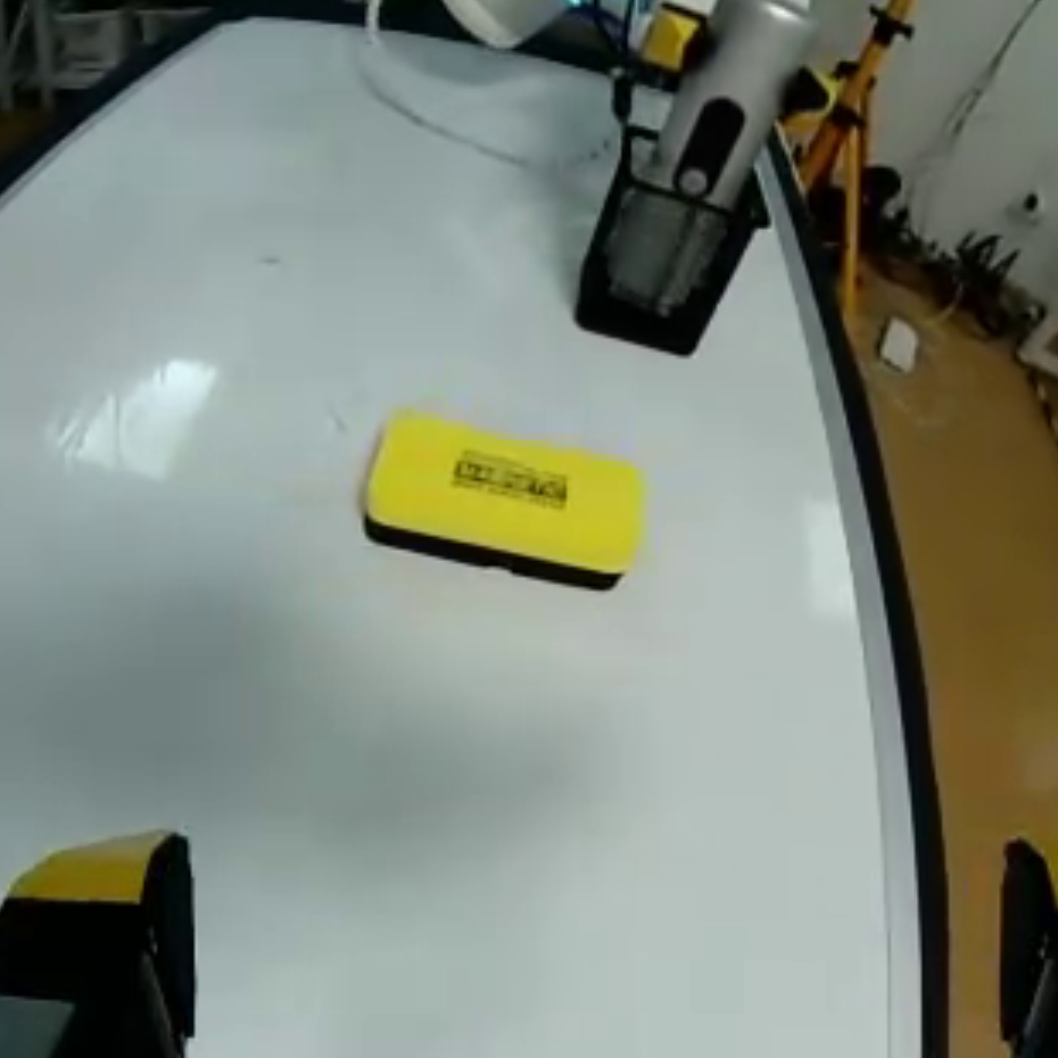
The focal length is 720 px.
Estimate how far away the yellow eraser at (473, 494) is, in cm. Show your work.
Physical size ≈ 10.9 cm
Edges: (374, 472), (641, 531)
Size in pixels = sqrt((641 - 374)^2 + (531 - 472)^2) = 273 px
Depth = focal length * physical size / size in pixels = 720 * 10.9 / 273 = 28.7 cm
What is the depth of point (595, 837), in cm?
24.2
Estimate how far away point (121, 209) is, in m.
0.349
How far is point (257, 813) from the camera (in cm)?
21.2
